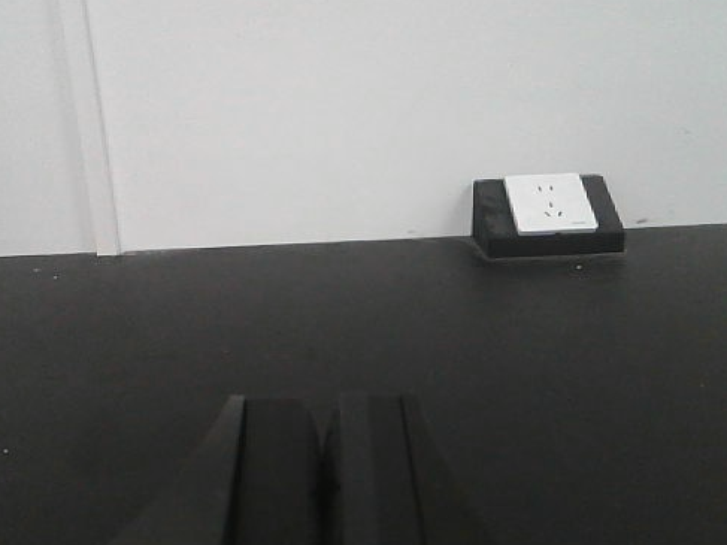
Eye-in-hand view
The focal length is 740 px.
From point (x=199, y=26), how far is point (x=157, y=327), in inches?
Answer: about 13.2 inches
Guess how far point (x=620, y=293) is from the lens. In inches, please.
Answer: about 27.2 inches
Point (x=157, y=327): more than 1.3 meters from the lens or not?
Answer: no
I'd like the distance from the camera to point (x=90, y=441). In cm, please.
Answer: about 46.8 centimeters
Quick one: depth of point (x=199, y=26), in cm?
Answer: about 76.7 centimeters
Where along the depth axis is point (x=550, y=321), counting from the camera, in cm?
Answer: about 63.4 centimeters
